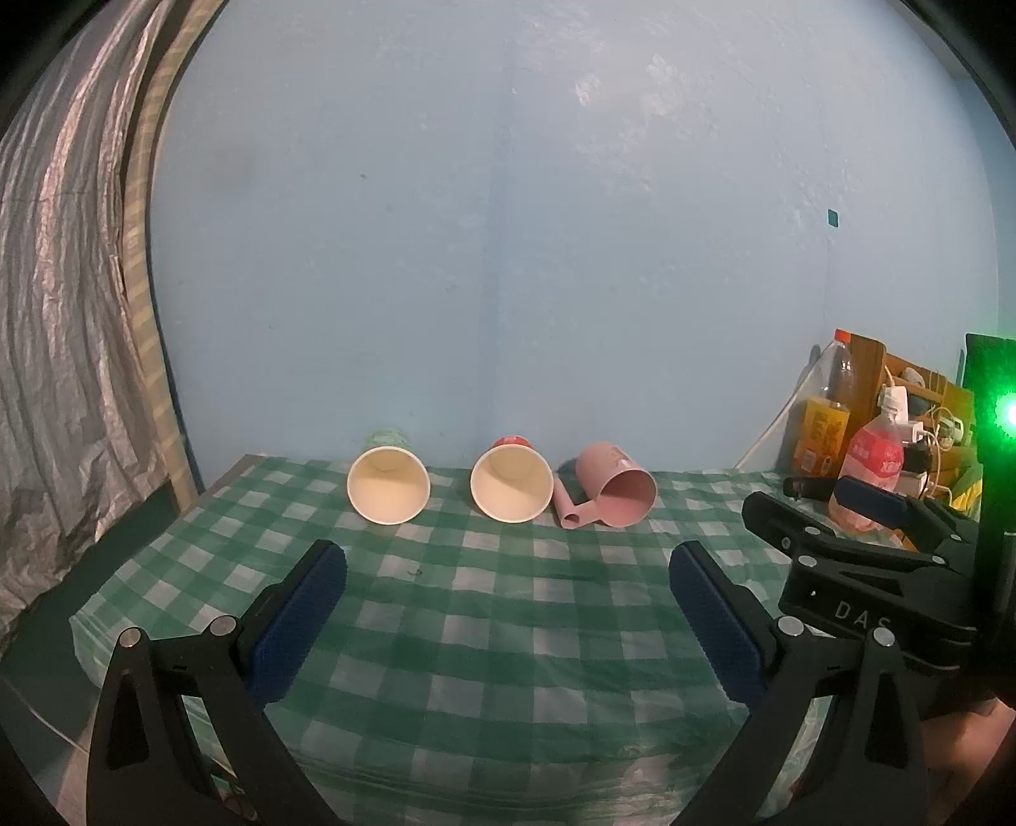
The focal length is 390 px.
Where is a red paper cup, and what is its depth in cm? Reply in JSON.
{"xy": [512, 481], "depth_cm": 44.0}
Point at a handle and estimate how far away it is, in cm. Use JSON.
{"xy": [573, 514], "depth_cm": 41.6}
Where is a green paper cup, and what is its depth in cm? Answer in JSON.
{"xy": [388, 485], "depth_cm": 42.5}
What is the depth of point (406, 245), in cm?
43.2
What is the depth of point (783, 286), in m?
0.467
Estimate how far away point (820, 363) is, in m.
0.512
